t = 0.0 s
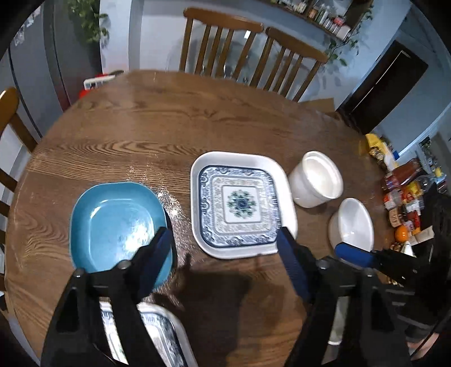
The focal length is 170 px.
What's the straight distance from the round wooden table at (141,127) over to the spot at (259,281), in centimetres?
29.3 centimetres
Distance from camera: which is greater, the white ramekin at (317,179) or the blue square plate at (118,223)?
The white ramekin
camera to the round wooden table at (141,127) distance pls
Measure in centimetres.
25.3 centimetres
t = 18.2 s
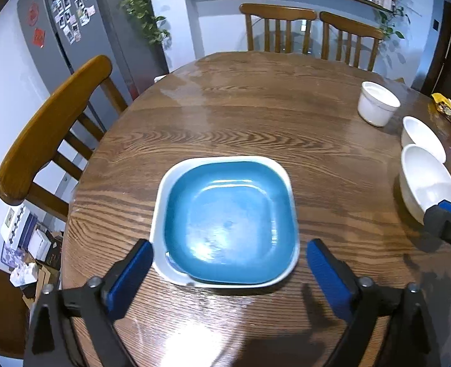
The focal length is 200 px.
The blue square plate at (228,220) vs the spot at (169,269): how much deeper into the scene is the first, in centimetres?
2.9 centimetres
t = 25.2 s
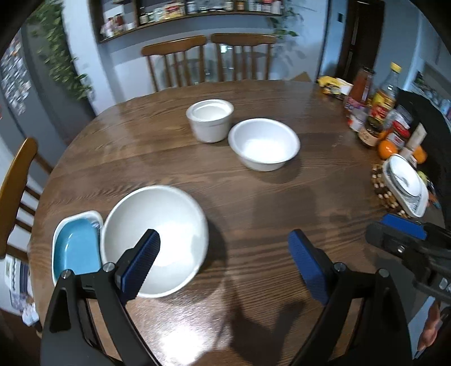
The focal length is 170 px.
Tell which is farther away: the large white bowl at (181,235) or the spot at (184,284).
The large white bowl at (181,235)
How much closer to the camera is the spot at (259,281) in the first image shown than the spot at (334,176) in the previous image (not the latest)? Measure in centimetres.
3.0 centimetres
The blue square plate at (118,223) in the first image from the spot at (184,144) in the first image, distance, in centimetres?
15.3 centimetres
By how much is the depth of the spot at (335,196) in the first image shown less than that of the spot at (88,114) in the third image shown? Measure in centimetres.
78.0 centimetres
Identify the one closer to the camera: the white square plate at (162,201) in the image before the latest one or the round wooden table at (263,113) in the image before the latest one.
The white square plate
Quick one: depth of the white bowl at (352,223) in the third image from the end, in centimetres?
26.6 centimetres
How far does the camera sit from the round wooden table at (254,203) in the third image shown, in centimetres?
26.0 centimetres
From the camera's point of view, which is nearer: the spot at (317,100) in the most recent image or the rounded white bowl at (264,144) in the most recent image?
The rounded white bowl at (264,144) in the most recent image
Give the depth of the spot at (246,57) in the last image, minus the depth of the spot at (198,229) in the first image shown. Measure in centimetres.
77.3 centimetres
